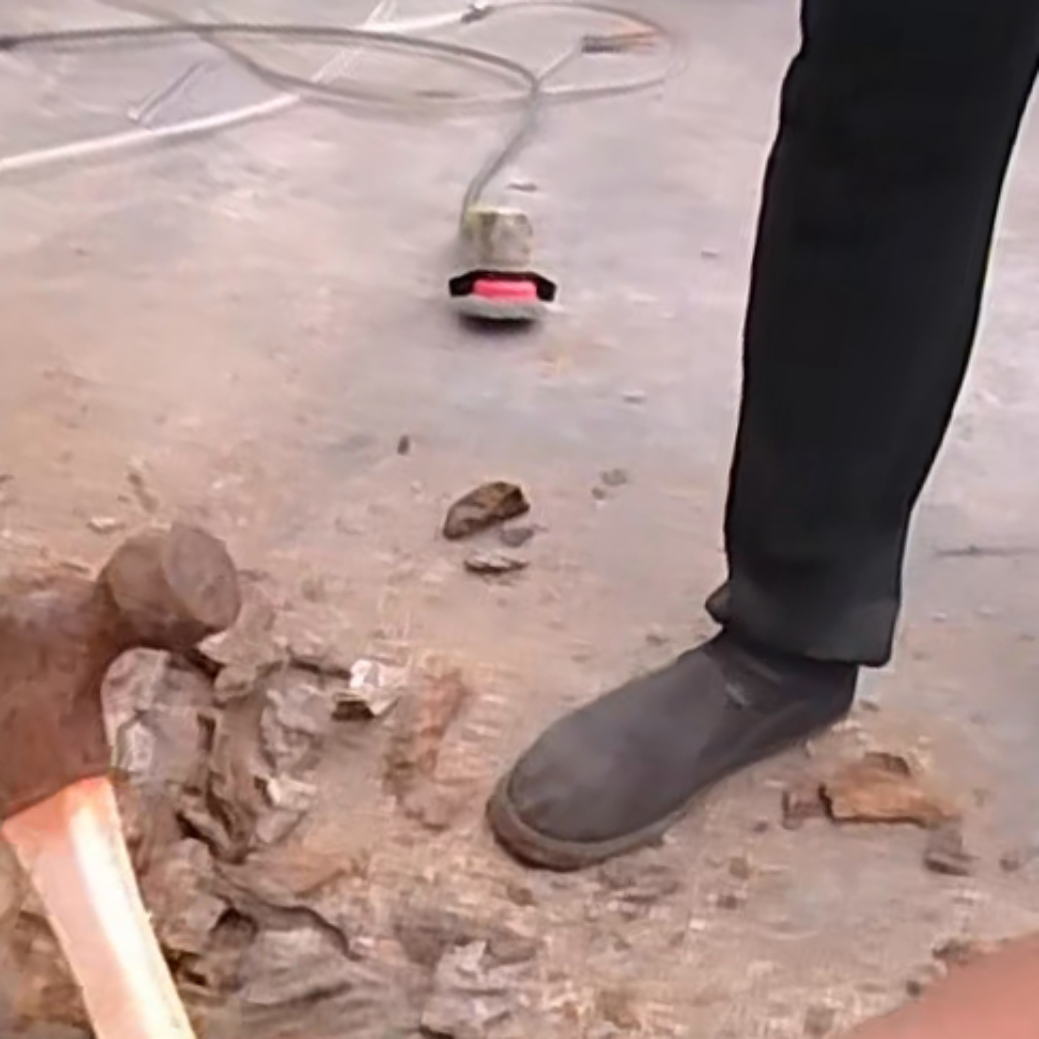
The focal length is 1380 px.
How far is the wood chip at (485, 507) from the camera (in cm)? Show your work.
Endpoints: (440, 529), (524, 492)
Actual size ≈ 7.4 cm
Size in pixels = sqrt((524 - 440)^2 + (529 - 492)^2) = 92 px
Depth = focal length * actual size / size in pixels = 1380 * 7.4 / 92 = 111.0 cm
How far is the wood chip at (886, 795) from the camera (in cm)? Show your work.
Endpoints: (817, 795), (949, 802)
Actual size ≈ 8.7 cm
Size in pixels = sqrt((949 - 817)^2 + (802 - 795)^2) = 132 px
Depth = focal length * actual size / size in pixels = 1380 * 8.7 / 132 = 91.0 cm
